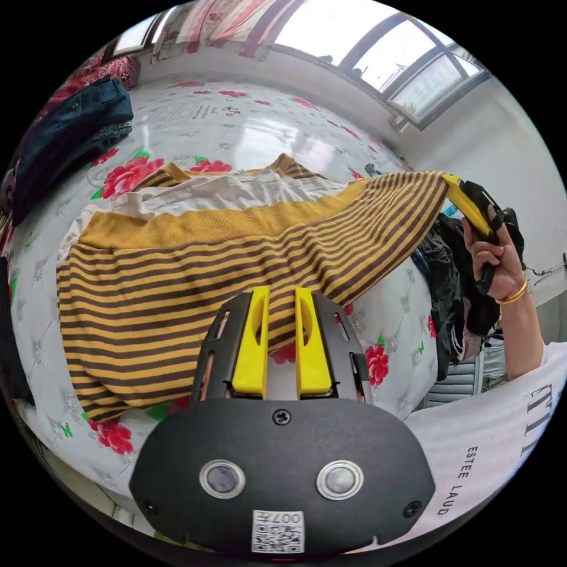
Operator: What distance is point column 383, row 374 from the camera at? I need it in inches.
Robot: 9.2
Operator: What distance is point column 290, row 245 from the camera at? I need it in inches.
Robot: 7.8
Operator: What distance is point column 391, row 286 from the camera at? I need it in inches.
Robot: 12.1
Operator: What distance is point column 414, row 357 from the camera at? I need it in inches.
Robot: 11.2
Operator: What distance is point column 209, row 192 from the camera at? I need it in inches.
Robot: 7.8
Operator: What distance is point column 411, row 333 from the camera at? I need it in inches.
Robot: 11.7
